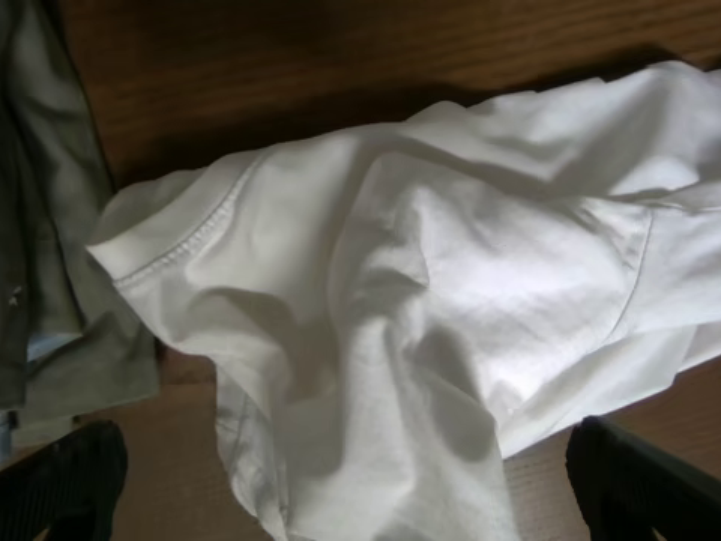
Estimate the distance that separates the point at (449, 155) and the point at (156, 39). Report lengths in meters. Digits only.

0.127

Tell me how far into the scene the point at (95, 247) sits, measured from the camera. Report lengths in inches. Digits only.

6.6

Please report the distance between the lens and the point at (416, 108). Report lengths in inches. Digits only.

8.2

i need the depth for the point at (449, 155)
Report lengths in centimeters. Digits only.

19.1

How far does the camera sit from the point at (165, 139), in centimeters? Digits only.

20.1

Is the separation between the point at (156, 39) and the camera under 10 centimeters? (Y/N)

N

